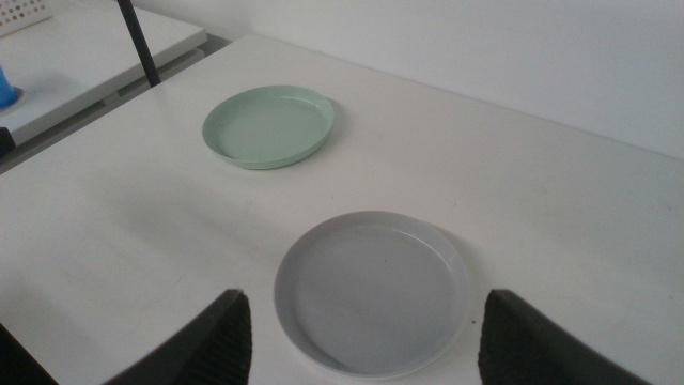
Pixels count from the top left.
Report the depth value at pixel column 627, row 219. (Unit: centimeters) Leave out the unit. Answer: 52.0
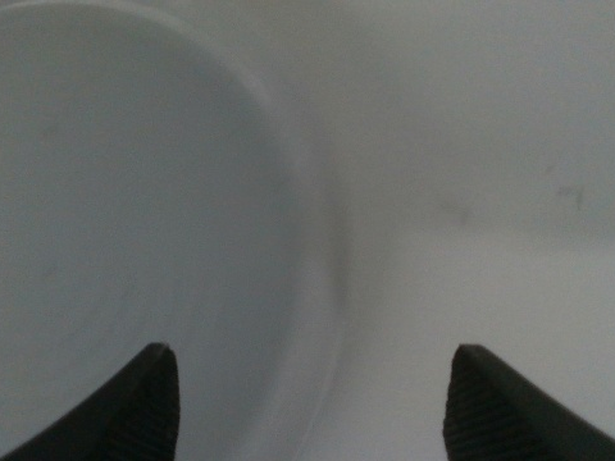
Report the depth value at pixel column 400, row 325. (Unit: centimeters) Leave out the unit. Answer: 17.3
